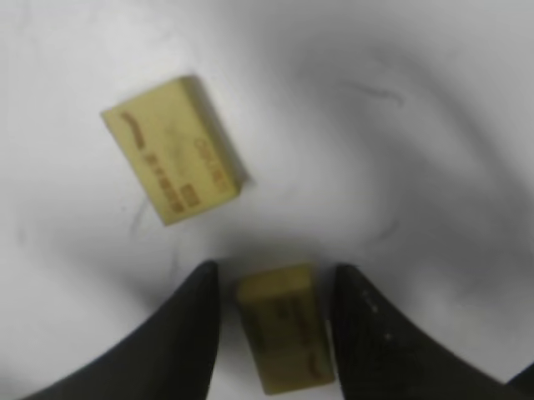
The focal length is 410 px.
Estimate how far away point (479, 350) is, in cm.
12.6
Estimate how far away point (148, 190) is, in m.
0.100
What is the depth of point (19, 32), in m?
0.100
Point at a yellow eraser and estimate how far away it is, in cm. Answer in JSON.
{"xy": [162, 128], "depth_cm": 9.5}
